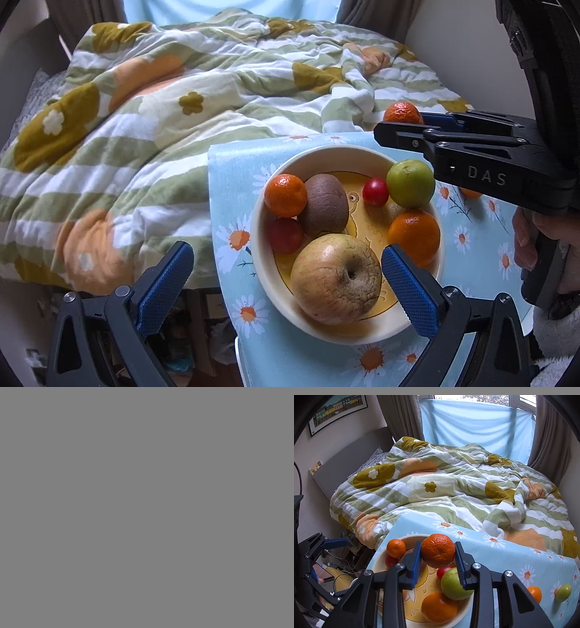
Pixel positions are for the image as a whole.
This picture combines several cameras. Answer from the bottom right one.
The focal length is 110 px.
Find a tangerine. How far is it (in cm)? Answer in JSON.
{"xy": [438, 550], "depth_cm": 9.9}
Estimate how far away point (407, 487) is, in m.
0.586
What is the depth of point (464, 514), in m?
0.454
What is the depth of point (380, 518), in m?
0.560
